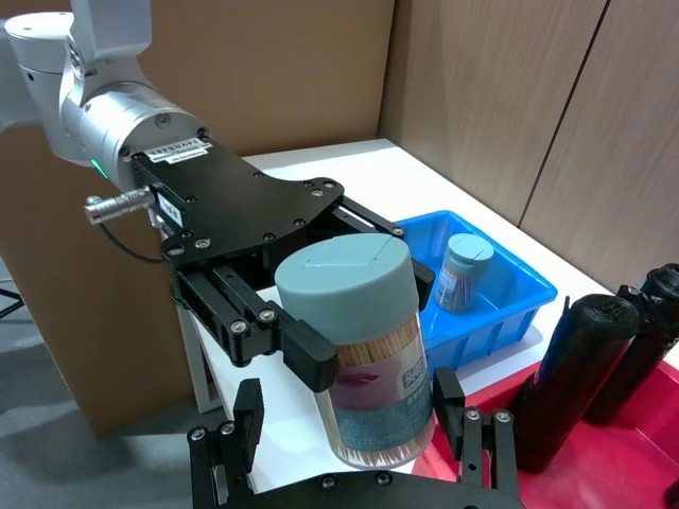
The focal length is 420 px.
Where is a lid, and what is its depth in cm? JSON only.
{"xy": [347, 285], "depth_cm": 12.9}
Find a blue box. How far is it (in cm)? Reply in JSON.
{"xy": [512, 291], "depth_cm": 46.1}
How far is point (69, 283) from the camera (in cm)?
71.4
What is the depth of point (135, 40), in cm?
19.7
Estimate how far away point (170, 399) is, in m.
1.017
